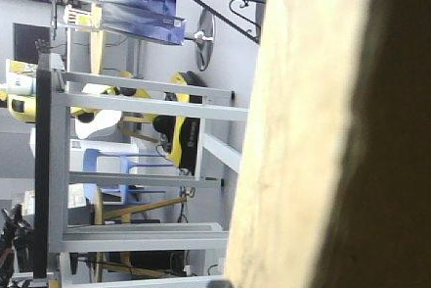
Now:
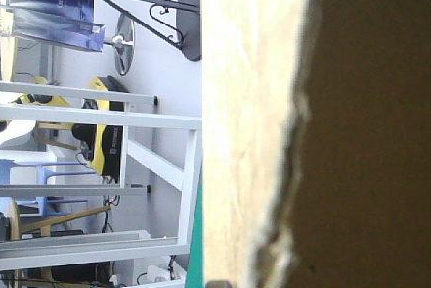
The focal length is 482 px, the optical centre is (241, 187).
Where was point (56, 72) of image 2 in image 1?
[141, 67]
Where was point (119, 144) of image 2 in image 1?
[196, 137]
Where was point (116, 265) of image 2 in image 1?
[190, 255]
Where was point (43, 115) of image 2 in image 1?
[127, 105]
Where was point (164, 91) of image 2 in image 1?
[241, 86]
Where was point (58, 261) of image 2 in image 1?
[136, 246]
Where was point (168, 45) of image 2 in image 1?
[246, 39]
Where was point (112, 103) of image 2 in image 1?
[191, 97]
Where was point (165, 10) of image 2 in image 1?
[245, 4]
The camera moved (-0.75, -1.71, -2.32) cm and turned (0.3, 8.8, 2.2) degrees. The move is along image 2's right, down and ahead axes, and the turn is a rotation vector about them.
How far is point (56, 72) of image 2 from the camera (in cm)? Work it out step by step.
Match in image 1: (141, 67)
Lens distortion: small
Without the rotation = (141, 67) rotated by (-0.3, -8.8, -2.2) degrees = (56, 70)
Shift in y = 70 − 72 = -2 px, too small to triangulate
Depth by eye ≈ 539.2 cm
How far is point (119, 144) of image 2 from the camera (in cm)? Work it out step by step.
Match in image 1: (196, 137)
Lens distortion: small
Without the rotation = (196, 137) rotated by (-0.3, -8.8, -2.2) degrees = (118, 141)
Shift in y = 141 − 144 = -3 px, too small to triangulate
Depth by eye ≈ 352.8 cm
